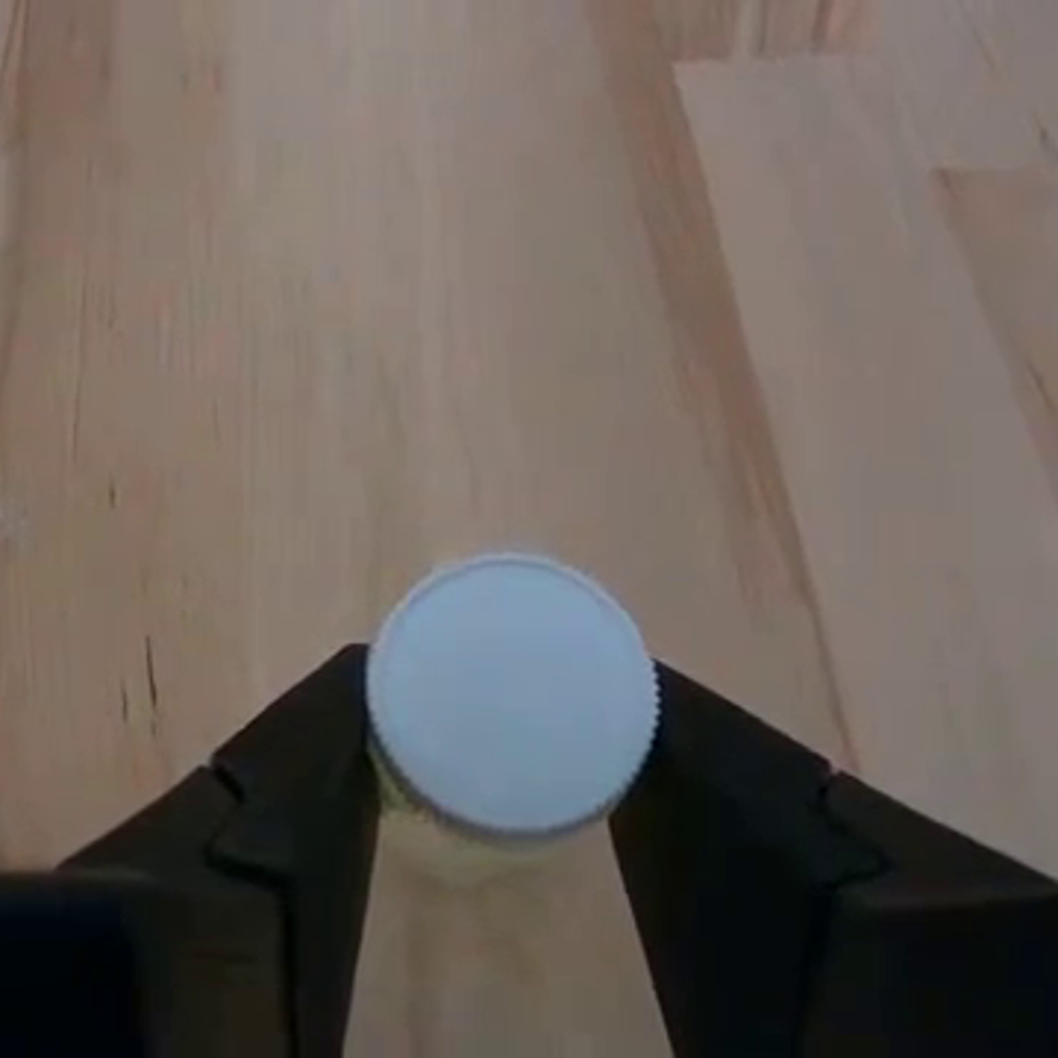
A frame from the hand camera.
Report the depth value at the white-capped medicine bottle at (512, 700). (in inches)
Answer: 3.3in
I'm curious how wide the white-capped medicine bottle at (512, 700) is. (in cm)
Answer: 2.6cm
